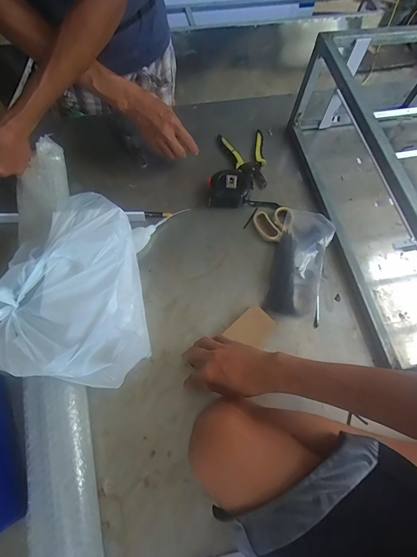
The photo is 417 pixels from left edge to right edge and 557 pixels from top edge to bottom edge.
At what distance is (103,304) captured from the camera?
424 mm

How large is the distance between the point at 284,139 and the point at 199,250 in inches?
13.36

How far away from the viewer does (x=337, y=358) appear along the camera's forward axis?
0.540 metres

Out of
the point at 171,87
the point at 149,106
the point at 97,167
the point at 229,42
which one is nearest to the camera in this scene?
the point at 149,106

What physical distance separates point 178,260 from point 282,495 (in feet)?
1.324

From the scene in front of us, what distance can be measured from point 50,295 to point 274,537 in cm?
39.7

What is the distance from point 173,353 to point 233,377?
159 mm

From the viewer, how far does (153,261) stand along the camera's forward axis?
597mm

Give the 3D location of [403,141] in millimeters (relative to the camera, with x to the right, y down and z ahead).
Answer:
(484, -339, 776)

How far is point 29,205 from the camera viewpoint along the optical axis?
55.9cm

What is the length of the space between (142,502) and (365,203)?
2.250 ft

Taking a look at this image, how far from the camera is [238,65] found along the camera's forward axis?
143.7cm

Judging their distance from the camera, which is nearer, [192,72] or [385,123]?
[385,123]

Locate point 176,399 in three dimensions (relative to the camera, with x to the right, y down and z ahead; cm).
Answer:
(-5.2, 19.8, 51.2)

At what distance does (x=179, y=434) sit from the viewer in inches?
19.37

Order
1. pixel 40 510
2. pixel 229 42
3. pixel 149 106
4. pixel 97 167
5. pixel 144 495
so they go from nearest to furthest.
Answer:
pixel 40 510 < pixel 144 495 < pixel 149 106 < pixel 97 167 < pixel 229 42

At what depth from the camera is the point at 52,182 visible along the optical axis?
1.899 ft

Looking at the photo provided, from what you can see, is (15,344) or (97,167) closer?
(15,344)

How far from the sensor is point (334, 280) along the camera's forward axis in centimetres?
59.5

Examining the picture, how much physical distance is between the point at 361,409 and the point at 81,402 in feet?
1.249

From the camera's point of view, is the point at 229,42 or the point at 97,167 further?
the point at 229,42

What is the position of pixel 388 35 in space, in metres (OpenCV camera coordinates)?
(0.329, -0.443, 0.570)

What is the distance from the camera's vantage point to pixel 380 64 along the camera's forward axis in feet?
5.205
